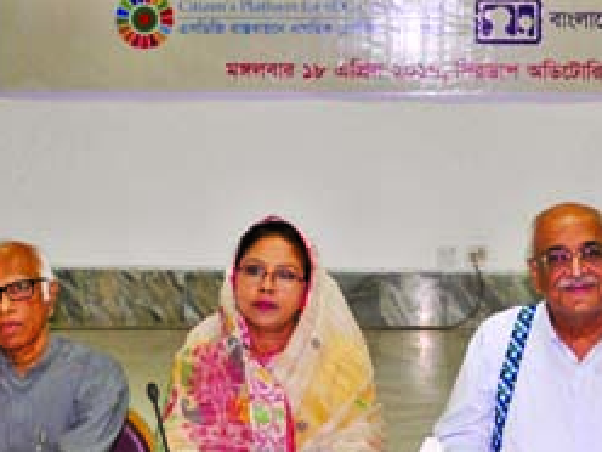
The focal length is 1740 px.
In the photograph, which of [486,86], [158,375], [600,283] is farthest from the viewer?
[486,86]

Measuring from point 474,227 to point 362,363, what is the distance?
5528mm

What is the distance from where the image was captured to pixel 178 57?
8846 mm

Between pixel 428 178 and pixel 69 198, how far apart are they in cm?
188

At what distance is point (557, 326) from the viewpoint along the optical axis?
3.41m

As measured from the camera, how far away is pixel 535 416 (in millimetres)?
3422

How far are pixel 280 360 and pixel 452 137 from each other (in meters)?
5.55

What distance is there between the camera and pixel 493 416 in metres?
3.44

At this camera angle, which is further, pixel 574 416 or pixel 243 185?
pixel 243 185

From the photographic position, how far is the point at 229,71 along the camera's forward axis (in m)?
8.84

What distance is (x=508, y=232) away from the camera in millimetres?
8946

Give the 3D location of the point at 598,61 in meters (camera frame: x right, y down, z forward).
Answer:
(1.50, -0.83, 8.70)

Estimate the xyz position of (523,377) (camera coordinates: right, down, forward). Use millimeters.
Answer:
(440, 300, 3430)

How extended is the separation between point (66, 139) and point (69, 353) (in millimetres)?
5698

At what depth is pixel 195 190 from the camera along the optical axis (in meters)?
9.07

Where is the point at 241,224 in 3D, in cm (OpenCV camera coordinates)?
(-31, -1, 908)

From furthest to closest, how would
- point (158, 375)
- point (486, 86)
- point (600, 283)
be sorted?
point (486, 86)
point (158, 375)
point (600, 283)

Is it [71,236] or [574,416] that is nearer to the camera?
[574,416]

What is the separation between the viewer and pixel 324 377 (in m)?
3.45

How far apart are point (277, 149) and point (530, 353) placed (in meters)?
5.61

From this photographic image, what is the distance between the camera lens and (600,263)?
330 centimetres

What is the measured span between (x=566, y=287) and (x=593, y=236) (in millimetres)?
112
